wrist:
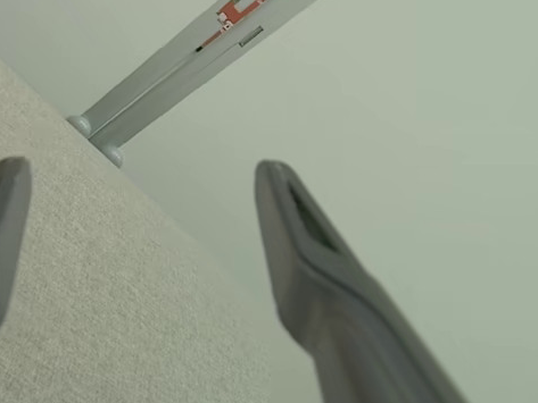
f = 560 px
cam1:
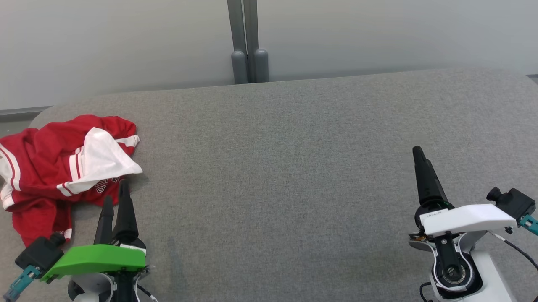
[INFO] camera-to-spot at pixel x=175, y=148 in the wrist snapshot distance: 0.77 metres
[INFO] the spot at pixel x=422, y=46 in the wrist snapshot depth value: 0.74 metres
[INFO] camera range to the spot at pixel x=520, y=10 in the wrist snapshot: 0.73 metres
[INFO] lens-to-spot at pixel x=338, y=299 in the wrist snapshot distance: 0.08 metres
